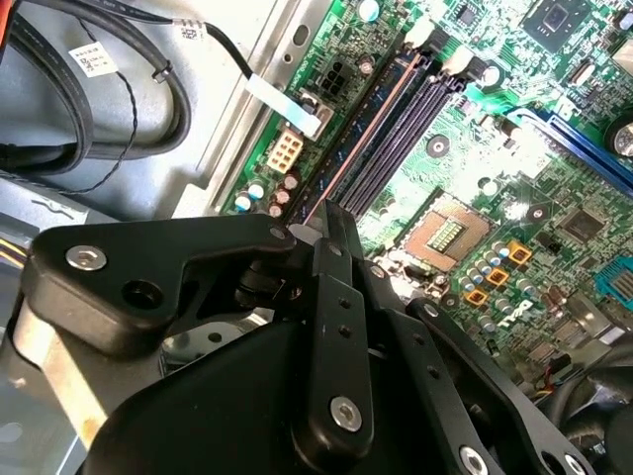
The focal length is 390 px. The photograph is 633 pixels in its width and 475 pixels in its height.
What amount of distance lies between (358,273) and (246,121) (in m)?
0.116

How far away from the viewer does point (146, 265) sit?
7.5 cm

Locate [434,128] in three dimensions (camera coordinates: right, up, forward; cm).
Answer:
(6.0, 5.4, 19.5)

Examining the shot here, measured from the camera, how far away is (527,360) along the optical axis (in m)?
0.277

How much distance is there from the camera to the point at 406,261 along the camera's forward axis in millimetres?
234

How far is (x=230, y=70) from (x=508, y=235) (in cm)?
17.9

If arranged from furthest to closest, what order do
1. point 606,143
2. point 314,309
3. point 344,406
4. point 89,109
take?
point 606,143 > point 89,109 > point 314,309 > point 344,406

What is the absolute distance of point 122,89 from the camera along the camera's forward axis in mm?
192

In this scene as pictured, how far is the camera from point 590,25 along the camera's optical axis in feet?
0.569

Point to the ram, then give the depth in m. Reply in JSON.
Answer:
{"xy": [361, 134], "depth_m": 0.163}

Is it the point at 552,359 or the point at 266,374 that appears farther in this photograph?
the point at 552,359

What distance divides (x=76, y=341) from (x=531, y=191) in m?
0.223

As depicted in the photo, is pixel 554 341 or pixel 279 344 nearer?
pixel 279 344

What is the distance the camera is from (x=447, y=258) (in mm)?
233

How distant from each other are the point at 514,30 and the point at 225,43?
130 mm

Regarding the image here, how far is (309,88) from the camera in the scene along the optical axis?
183mm

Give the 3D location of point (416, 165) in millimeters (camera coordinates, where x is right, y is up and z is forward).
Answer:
(53, 37, 205)

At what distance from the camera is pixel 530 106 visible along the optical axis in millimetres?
191
